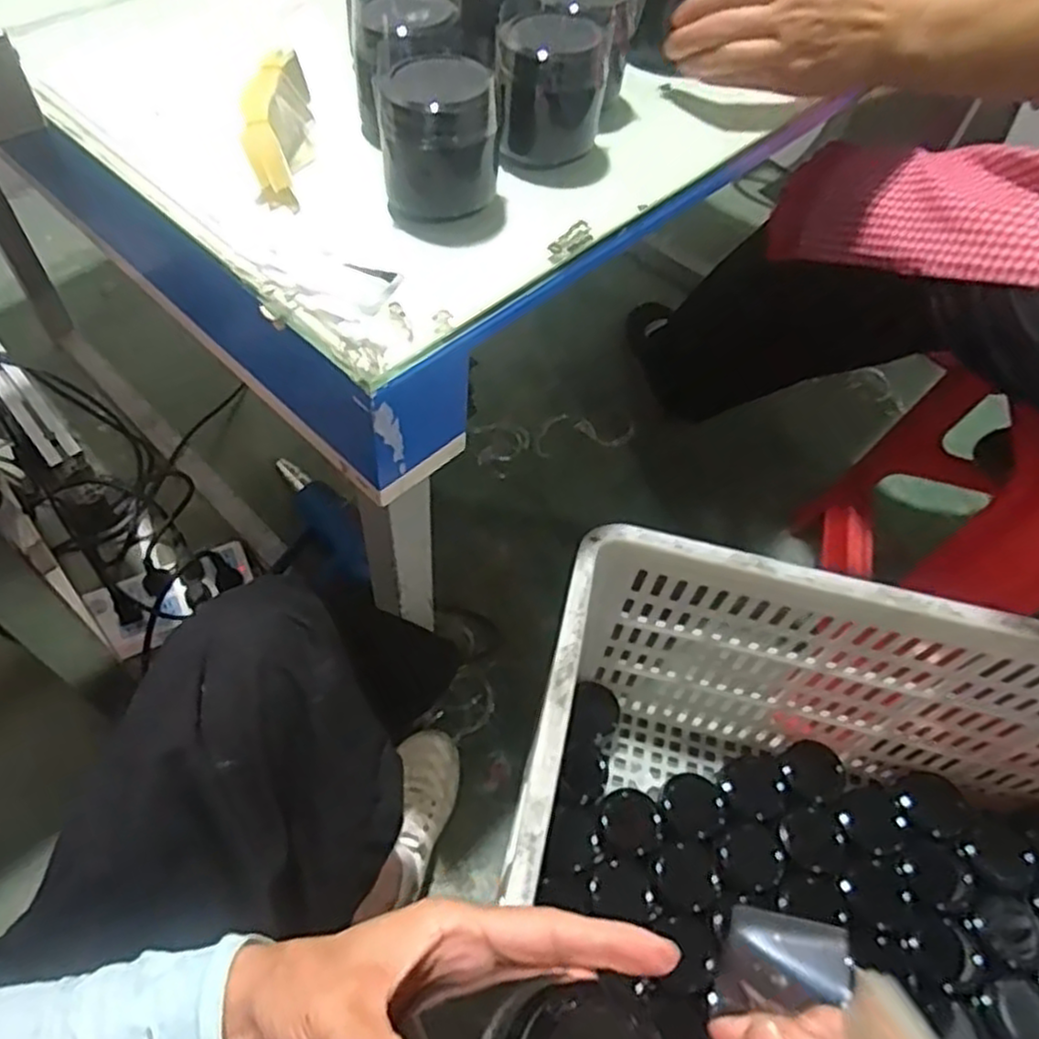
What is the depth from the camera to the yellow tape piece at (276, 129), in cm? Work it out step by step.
Edge pixels: (276, 49), (276, 208)
Actual size across the line of sight: about 10.1 cm
Size in pixels = 208 - 49 = 159 px
Focal length: about 730 px
Depth = focal length * actual size / size in pixels = 730 * 10.1 / 159 = 46.4 cm
